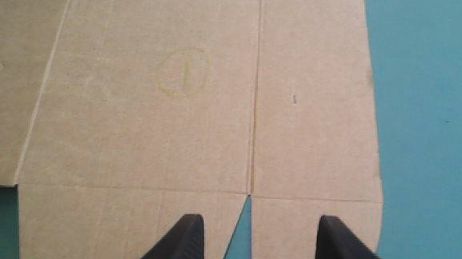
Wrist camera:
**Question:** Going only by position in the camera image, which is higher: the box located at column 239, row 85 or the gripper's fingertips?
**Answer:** The box located at column 239, row 85

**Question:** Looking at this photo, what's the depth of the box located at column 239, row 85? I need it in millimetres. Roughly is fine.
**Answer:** 347

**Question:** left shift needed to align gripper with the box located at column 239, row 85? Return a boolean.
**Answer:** True

